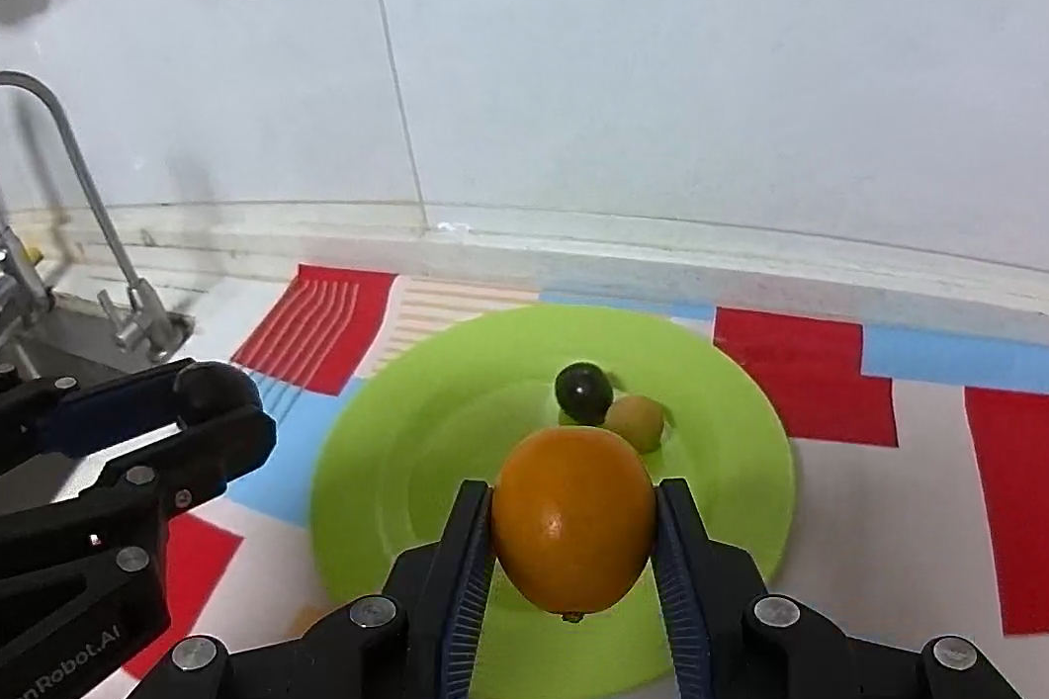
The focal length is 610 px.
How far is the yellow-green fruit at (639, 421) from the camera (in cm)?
27.4
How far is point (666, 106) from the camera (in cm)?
29.4
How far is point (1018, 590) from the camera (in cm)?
20.3
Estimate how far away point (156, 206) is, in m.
0.446
